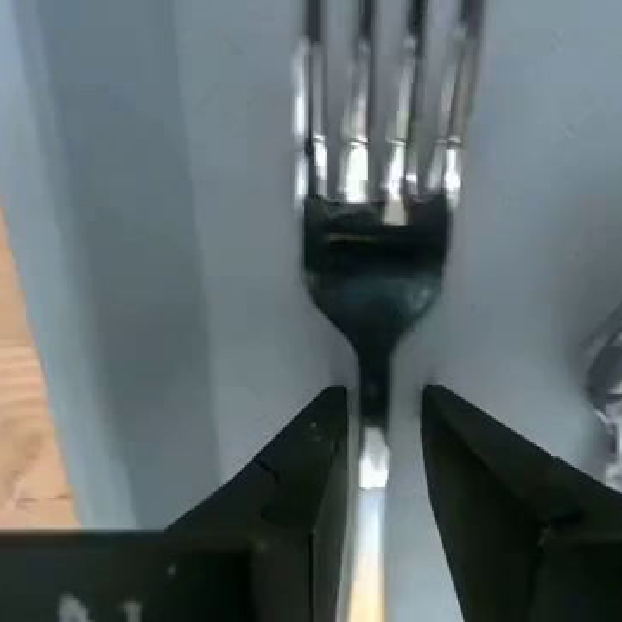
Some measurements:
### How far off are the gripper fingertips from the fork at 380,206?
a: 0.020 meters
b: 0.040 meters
b

